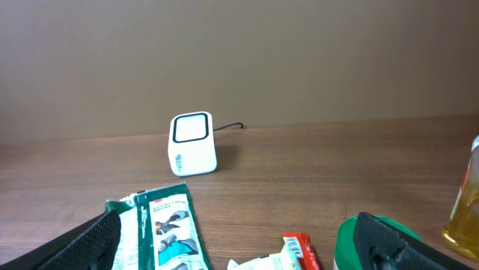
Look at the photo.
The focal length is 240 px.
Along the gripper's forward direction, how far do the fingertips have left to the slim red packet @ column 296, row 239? approximately 14.4 cm
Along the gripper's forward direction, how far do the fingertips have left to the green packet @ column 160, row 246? approximately 14.9 cm
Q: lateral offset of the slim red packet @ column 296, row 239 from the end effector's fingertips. 7.2 cm to the right
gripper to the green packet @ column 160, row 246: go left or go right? left
